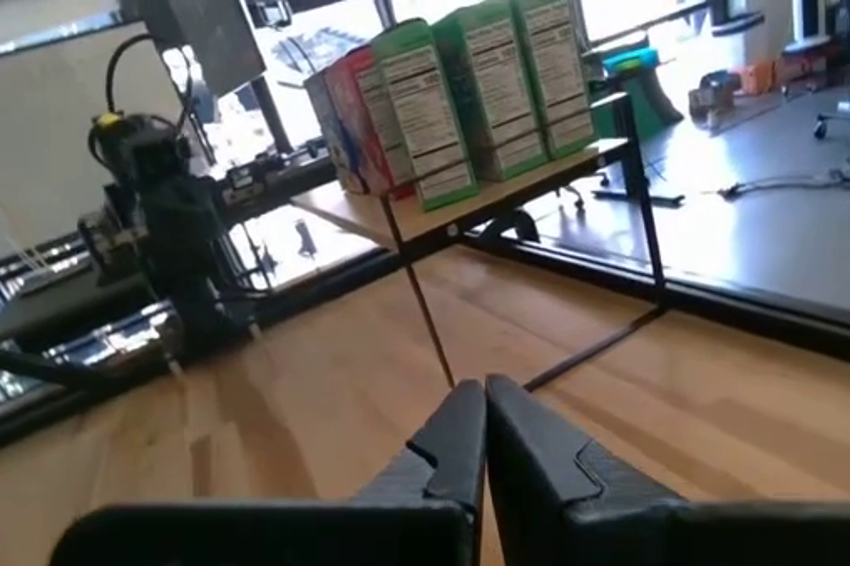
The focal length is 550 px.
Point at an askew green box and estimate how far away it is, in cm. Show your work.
Pixel: (404, 47)
Endpoints: (398, 121), (453, 105)
Size in the image = sqrt((453 - 398)**2 + (121 - 105)**2) = 57 px
Actual size ~ 3.9 cm
Depth = focal length * actual size / size in the image = 550 * 3.9 / 57 = 37.6 cm
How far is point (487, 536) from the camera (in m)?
0.30
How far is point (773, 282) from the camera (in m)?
2.04
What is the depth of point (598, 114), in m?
0.41
